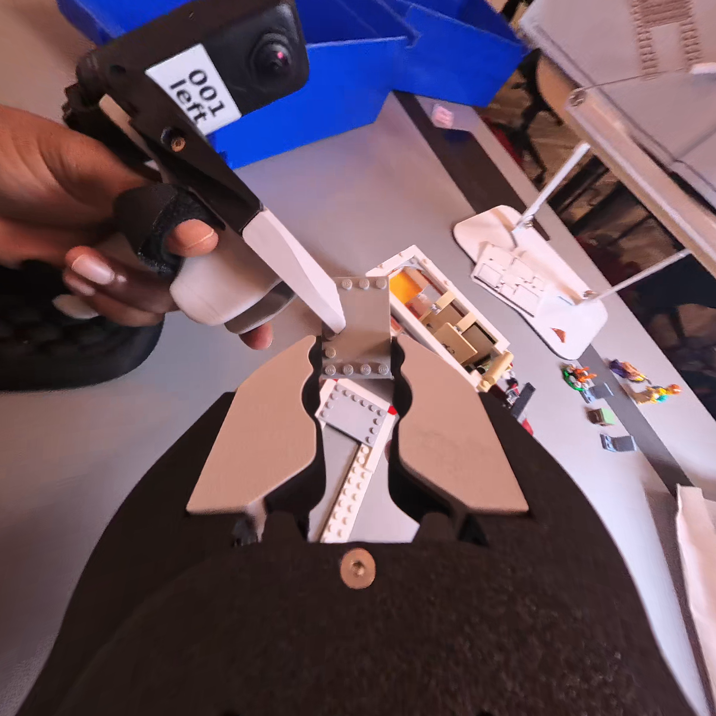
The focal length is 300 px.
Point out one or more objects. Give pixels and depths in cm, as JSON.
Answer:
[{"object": "blue bin", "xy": [348, 77], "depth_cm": 32.2}, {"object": "grey studded plate", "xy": [358, 333], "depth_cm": 14.1}]

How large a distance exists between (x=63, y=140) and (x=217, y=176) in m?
0.07

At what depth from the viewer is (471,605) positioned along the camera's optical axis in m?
0.04

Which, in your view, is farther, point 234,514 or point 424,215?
point 424,215

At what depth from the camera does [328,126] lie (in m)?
0.37

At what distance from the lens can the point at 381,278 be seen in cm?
14.2

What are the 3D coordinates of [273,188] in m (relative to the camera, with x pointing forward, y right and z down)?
(0.315, -0.088, -0.178)

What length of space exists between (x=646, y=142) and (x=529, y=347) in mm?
200

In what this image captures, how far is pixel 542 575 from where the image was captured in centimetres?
5.2

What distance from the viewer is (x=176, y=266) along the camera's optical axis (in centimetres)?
12.7

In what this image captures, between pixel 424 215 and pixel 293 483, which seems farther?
pixel 424 215

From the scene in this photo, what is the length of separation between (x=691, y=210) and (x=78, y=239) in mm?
416

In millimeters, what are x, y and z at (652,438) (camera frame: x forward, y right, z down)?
(358, 350, 96)

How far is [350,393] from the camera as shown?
24.2cm

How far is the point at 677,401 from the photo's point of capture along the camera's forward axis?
0.41 m

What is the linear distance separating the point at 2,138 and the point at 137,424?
5.73 inches

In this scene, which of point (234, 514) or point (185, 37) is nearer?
point (234, 514)

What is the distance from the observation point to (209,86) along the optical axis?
0.16m
